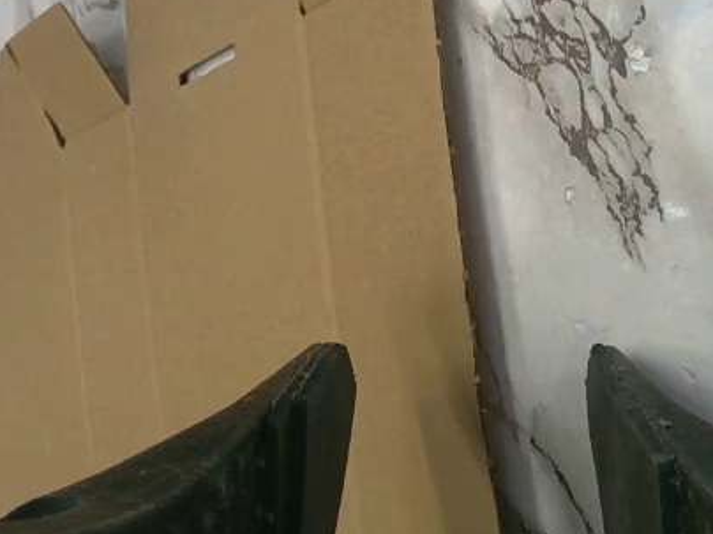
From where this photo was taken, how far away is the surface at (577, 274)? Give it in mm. Approx. 151 mm
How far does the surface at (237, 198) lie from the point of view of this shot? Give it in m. Approx. 0.226 m
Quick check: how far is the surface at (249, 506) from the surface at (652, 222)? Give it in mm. Approx. 90 mm
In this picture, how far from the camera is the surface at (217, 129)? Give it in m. Approx. 0.233 m
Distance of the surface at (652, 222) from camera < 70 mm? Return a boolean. False
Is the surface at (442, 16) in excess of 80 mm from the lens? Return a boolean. True
